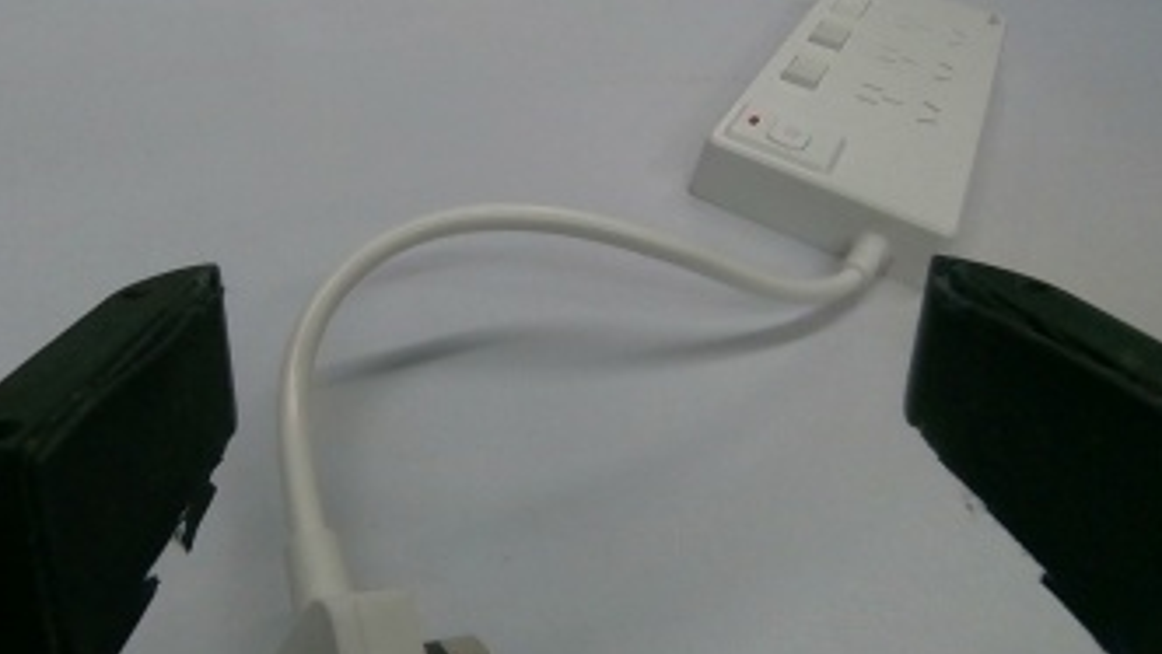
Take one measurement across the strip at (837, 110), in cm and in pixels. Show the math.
Actual size ≈ 8.5 cm
Edges: (750, 84), (975, 152)
Size in the image = √((975 − 750)² + (152 − 84)²) = 235 px
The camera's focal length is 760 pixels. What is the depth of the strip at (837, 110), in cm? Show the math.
Distance = focal length × actual size ÷ size in the image = 760 × 8.5 ÷ 235 = 27.5 cm
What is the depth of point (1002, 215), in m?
0.29
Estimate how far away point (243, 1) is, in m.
0.37
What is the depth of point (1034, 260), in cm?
27.2
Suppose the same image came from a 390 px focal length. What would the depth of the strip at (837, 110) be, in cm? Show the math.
Distance = focal length × actual size ÷ size in the image = 390 × 8.5 ÷ 235 = 14.1 cm
